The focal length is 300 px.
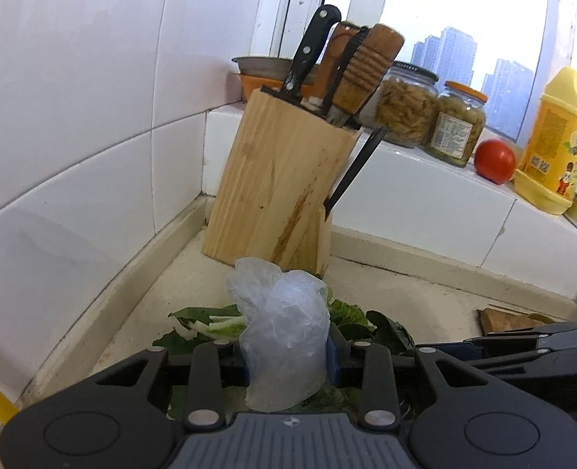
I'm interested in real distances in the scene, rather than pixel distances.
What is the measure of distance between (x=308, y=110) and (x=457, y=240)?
0.293 meters

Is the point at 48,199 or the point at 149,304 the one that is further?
the point at 149,304

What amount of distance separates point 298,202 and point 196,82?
19.7cm

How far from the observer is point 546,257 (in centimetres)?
36.2

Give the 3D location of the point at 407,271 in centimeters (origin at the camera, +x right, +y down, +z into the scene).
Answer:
(17.7, 5.2, 41.8)

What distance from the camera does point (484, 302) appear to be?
1.303 feet

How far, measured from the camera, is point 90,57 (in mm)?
153

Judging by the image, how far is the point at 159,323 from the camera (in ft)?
0.912

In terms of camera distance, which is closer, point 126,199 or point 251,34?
point 126,199

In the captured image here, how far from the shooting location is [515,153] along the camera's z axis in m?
0.372

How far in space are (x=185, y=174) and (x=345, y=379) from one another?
347 millimetres

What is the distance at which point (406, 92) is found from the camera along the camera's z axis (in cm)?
33.8

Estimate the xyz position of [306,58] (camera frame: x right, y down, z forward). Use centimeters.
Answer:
(1.6, -17.1, 25.6)

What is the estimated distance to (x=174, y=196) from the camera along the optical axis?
1.182 feet

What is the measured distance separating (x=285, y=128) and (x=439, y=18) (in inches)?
15.22

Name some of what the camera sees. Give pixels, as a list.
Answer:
- crumpled clear plastic bag [284, 334]

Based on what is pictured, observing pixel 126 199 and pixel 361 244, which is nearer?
pixel 126 199

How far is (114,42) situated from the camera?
16.9cm
